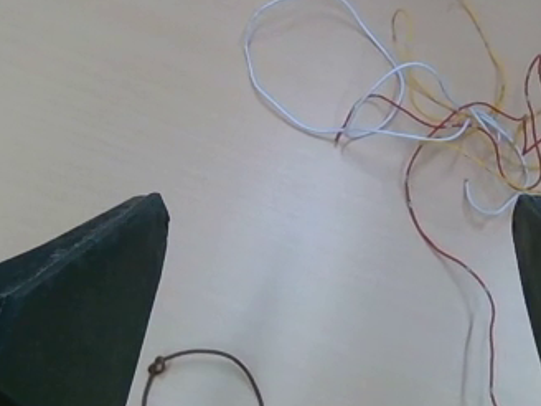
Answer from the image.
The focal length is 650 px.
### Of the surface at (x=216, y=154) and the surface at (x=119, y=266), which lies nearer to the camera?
surface at (x=119, y=266)

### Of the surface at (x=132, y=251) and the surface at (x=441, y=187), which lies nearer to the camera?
surface at (x=132, y=251)

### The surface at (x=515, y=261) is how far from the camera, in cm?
34.7

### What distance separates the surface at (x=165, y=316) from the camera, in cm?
34.1

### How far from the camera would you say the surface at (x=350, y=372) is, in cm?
32.9

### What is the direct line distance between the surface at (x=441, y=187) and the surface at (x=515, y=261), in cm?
5.8

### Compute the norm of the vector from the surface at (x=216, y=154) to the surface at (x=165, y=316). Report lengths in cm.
9.2

